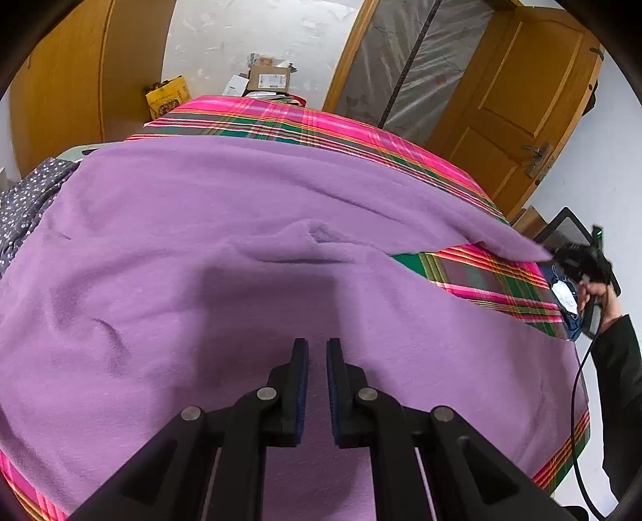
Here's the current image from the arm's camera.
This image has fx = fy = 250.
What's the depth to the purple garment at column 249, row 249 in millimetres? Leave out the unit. 153
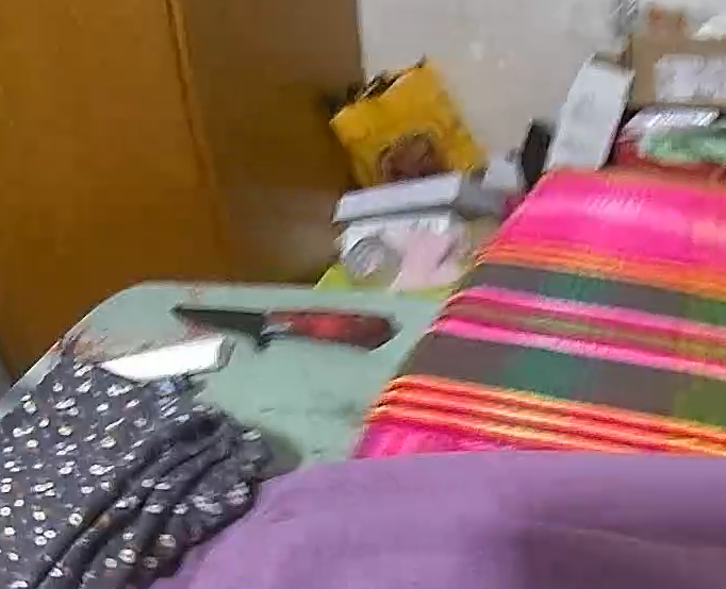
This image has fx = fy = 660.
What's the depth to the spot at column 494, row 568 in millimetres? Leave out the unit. 168
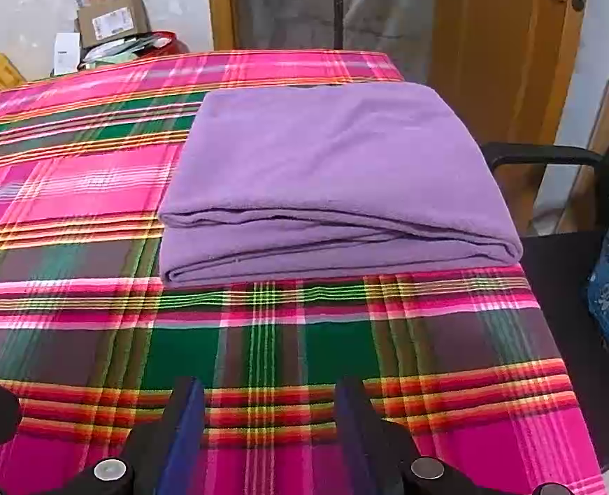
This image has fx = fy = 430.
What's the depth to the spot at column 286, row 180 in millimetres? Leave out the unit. 252
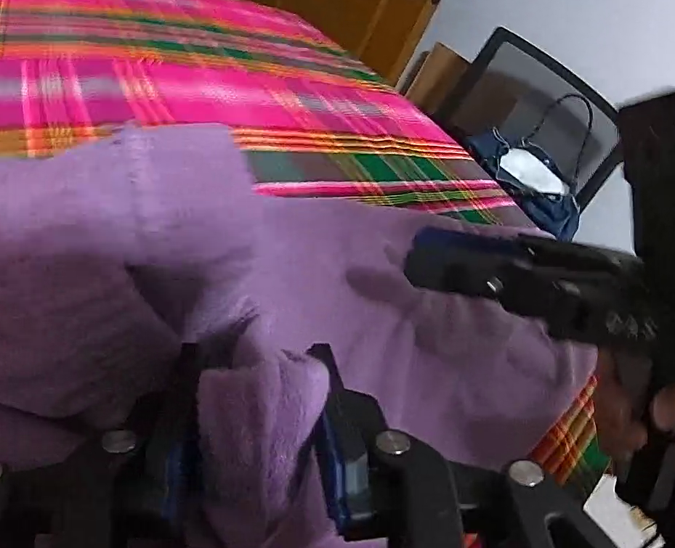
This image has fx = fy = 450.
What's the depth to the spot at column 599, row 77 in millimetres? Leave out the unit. 887
